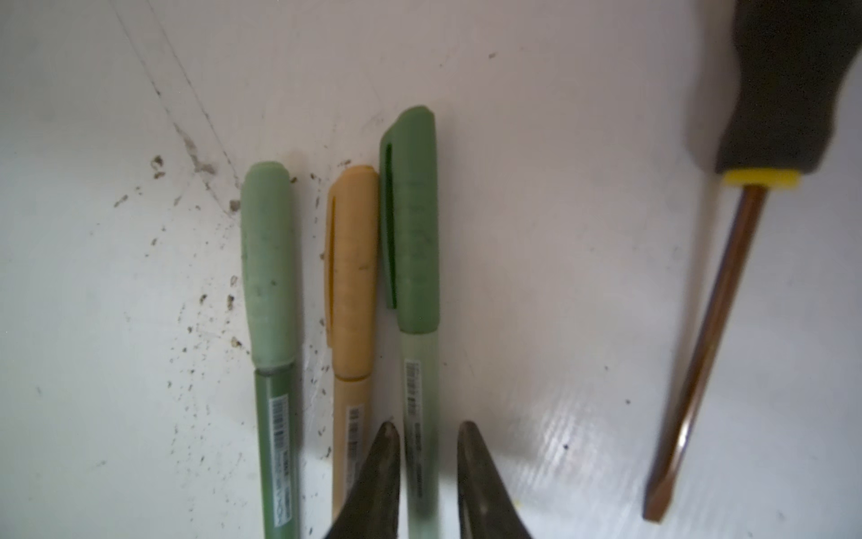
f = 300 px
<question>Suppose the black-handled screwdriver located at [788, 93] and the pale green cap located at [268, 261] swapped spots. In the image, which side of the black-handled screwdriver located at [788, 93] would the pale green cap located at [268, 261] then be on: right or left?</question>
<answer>Right.</answer>
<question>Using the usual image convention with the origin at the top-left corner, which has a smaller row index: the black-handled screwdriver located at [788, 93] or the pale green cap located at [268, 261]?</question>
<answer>The black-handled screwdriver.</answer>
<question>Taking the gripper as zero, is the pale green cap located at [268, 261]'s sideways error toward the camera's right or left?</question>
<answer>Left.</answer>
